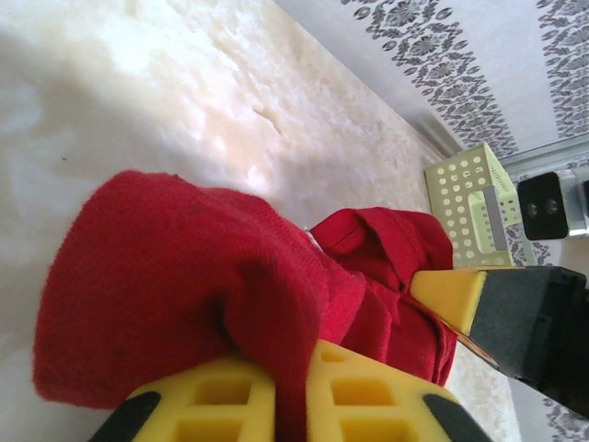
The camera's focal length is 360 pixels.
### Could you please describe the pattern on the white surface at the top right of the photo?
It has bands of dark grey floral and leafy decoration on a white background.

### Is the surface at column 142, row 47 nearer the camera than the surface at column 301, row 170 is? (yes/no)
Yes.

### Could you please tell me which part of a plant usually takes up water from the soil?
The roots

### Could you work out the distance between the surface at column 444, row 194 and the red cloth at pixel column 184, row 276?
47.1cm.

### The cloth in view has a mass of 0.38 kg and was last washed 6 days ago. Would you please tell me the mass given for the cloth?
The cloth's mass is given as 0.38 kg.

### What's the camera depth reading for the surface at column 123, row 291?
7.3cm.

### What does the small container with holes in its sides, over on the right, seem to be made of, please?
Probably plastic

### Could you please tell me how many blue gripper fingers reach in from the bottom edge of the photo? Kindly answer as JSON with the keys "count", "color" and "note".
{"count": 2, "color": "yellow", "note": "The two gripper fingers at the bottom edge are yellow, not blue."}

